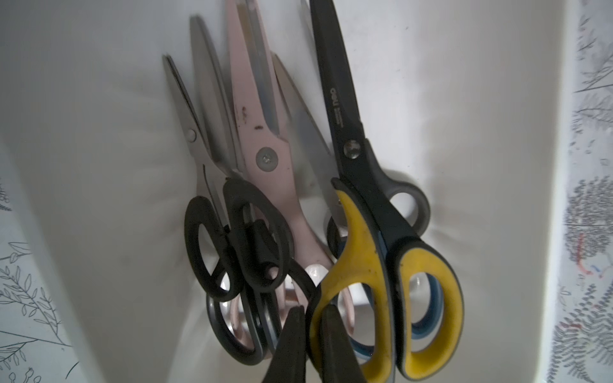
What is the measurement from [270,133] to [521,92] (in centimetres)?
10.4

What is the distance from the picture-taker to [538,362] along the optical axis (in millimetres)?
88

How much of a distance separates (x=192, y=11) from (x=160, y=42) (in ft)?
0.07

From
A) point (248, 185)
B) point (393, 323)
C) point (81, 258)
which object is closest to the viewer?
point (81, 258)

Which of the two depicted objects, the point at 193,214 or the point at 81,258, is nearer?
the point at 81,258

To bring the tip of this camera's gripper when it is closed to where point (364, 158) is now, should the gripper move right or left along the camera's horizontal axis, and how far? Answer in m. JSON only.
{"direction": "right", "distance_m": 0.022}

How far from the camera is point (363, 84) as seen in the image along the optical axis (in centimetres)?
12.0

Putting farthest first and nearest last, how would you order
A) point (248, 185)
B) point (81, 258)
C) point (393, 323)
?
point (248, 185) → point (393, 323) → point (81, 258)

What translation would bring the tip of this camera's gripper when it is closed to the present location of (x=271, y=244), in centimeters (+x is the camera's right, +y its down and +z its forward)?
(-1.9, -2.6, 1.3)

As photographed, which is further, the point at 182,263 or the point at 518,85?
the point at 182,263

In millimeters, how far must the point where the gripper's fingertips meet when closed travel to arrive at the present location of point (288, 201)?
52

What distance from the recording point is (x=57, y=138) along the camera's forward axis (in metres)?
0.06

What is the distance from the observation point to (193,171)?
11.5 cm

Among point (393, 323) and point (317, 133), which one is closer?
point (393, 323)

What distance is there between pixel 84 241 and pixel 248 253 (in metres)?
0.06

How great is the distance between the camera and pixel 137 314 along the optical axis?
0.265 feet

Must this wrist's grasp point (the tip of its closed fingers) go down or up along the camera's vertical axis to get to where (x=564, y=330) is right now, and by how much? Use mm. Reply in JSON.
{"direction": "down", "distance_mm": 58}

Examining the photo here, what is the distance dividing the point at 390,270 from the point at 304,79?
9.8cm

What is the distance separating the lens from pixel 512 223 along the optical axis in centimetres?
9.0

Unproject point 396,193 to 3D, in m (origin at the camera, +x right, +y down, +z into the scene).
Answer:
(0.050, 0.000, 0.127)

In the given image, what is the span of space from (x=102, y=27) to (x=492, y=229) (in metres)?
0.18

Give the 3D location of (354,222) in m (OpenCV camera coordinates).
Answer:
(0.018, 0.012, 0.088)

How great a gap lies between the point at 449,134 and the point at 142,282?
0.15 meters

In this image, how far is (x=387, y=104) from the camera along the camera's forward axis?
12.3cm

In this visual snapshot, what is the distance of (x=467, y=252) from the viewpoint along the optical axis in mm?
114

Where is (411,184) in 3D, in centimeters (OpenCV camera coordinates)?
(6.0, -0.5, 12.9)

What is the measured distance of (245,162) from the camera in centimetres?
11.2
